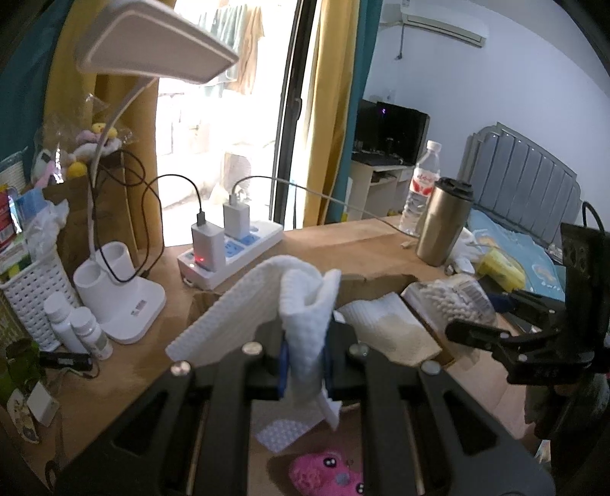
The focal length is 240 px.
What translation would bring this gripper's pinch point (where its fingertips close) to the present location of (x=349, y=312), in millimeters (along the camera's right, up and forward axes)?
(53, -40, 125)

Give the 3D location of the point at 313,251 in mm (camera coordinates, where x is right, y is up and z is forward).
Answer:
(18, -9, 420)

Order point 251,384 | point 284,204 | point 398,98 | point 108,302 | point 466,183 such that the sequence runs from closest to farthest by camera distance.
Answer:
point 251,384, point 108,302, point 466,183, point 284,204, point 398,98

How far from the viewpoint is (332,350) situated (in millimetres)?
82

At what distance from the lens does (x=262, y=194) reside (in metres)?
1.439

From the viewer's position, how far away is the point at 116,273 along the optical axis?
210 millimetres

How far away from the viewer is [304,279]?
112mm

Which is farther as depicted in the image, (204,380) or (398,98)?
(398,98)

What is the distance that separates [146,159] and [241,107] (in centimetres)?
126.7

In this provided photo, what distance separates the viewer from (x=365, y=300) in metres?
0.268

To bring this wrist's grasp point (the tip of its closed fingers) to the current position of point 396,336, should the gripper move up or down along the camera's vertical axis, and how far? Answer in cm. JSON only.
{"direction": "down", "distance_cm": 6.0}

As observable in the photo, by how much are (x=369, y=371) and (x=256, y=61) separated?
65.88 inches

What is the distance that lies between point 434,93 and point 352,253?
6.666ft

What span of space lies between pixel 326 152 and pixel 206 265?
0.809 meters

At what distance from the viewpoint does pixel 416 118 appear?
1470 millimetres

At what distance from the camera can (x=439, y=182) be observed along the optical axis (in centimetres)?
36.8

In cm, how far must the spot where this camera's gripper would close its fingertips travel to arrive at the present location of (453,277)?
15.3

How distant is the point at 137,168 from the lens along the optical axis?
32.7cm

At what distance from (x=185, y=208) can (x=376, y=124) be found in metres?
1.720

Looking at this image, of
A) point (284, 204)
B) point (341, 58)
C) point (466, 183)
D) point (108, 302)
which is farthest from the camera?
point (284, 204)

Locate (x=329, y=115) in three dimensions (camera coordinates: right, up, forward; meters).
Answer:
(0.110, 0.539, 0.850)

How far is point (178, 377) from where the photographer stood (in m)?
0.060

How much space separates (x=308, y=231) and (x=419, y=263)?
0.237m

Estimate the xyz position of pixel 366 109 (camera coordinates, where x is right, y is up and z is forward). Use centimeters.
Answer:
(46.1, 100.1, 145.1)

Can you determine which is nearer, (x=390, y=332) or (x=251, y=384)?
(x=251, y=384)

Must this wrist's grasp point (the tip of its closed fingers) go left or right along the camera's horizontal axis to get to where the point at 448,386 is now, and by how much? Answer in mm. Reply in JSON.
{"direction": "right", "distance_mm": 46}

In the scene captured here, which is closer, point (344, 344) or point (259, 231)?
point (344, 344)
